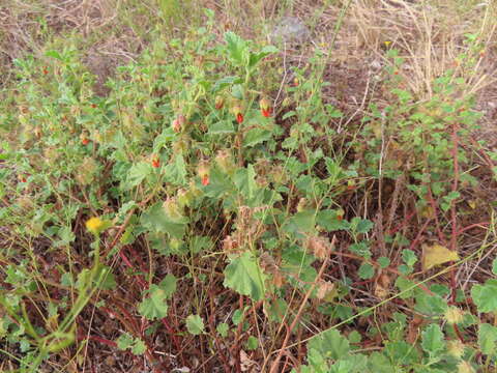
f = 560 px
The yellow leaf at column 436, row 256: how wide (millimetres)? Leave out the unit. 29
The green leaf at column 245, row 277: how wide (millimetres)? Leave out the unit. 39
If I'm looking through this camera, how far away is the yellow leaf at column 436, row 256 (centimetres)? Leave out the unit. 77.6
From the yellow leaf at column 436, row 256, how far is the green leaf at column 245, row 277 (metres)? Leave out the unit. 0.309
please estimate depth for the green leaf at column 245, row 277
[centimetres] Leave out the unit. 61.1
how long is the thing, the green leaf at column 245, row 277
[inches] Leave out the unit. 2.2
